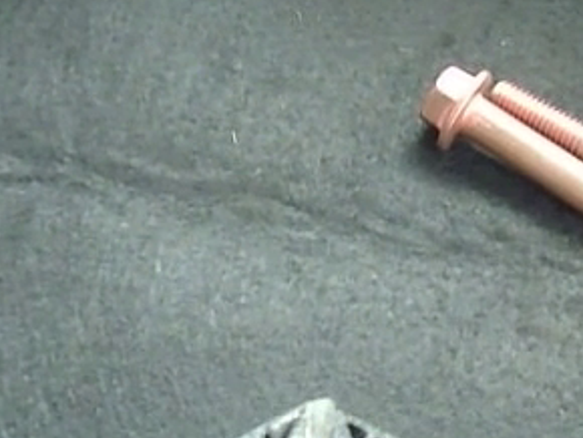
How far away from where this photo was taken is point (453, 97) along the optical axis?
0.206m

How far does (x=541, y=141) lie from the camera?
20.6 centimetres

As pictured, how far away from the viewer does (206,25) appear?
23.2 cm

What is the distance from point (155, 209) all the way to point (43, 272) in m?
0.027

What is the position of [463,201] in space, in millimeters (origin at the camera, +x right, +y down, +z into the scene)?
(40, -4, 210)

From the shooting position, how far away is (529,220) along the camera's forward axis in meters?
0.208

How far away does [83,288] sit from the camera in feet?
0.640

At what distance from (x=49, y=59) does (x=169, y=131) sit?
0.034m

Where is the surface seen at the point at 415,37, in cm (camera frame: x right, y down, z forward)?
(3.1, -4.6, 23.4)

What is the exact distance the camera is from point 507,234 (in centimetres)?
20.6

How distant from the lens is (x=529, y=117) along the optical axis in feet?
0.692

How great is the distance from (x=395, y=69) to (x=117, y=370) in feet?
0.327

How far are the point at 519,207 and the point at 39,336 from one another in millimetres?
108

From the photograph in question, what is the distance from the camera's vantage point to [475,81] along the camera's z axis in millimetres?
207

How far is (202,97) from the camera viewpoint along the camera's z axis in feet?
0.724

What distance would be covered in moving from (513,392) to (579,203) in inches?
1.89

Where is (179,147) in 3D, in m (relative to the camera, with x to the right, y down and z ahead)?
(-0.025, -0.016, 0.213)

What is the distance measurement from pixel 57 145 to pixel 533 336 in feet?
0.373
